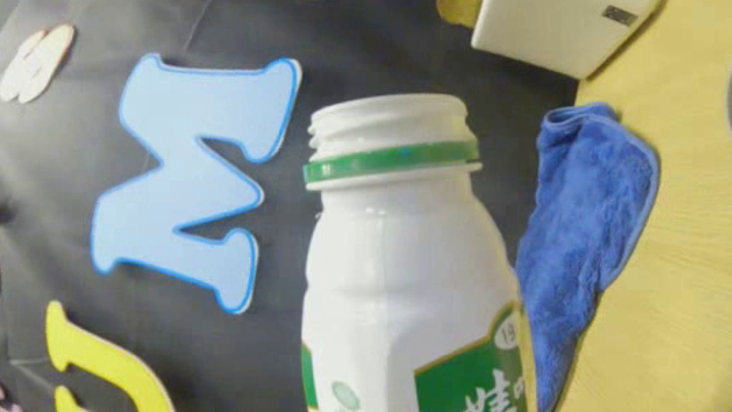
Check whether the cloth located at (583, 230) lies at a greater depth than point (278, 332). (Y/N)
N

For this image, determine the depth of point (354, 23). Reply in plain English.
That's 61 centimeters.

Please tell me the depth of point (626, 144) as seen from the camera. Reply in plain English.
Maybe 34 centimeters.

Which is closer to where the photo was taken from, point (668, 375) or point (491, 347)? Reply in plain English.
Point (491, 347), by the look of it.

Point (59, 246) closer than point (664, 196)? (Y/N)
N

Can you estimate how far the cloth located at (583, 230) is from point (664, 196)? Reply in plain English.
Estimated: 10 centimeters.

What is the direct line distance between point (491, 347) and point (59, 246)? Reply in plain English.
About 79 centimeters.

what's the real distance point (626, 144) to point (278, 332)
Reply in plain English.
Roughly 50 centimeters.

